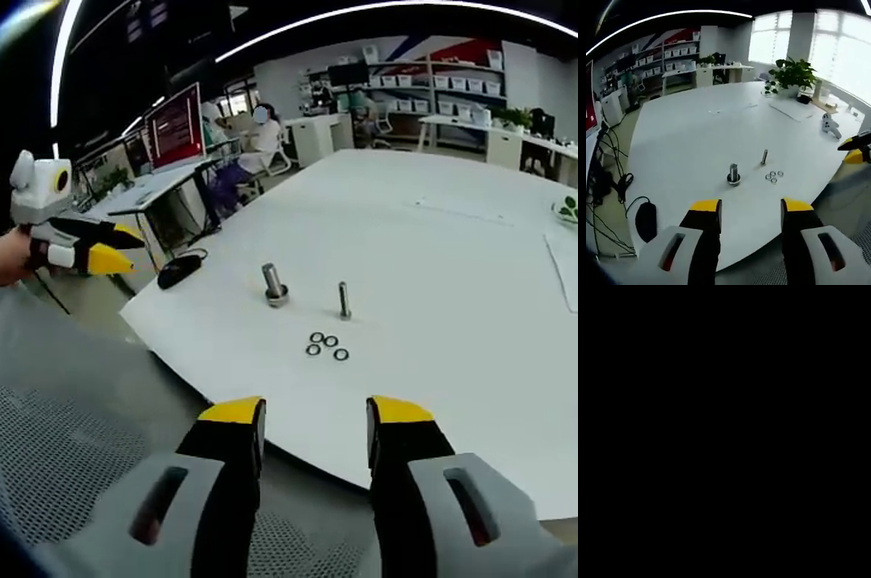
Is it the case that pixel column 724, row 84 is closer to the camera than the desk near column 694, row 136? (yes/no)
No
What's the depth of pixel column 690, row 139 in this frame in cm? No need to be exact.
Pixel column 690, row 139 sits about 49 cm away.
Which sits further from the lens, pixel column 699, row 167 or pixel column 723, row 106?
Pixel column 723, row 106, it's more distant.
Along the viewing direction, how far away is pixel column 699, row 138 in cm? No need to be exact.
Approximately 49 cm.
distance camera pixel column 792, row 152
(Unit: cm) No need to be exact.
Roughly 42 cm from the viewpoint.
the depth at pixel column 736, row 239 in cm? No need to be exact.
21 cm from the camera.
The desk near column 694, row 136 to pixel column 723, row 106, how far in cm? No need to be exact.
Straight line: 32 cm.
